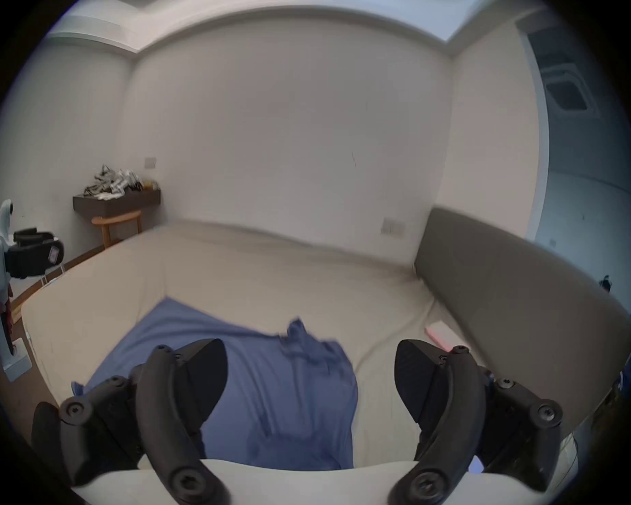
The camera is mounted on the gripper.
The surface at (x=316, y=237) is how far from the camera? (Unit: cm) 143.1 cm.
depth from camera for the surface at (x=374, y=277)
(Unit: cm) 109.1 cm.
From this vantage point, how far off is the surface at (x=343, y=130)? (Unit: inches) 45.0 in.
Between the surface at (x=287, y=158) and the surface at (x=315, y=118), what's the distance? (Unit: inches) 13.6 in.
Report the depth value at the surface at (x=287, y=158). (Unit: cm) 123.7 cm.
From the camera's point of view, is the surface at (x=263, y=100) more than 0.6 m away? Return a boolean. True
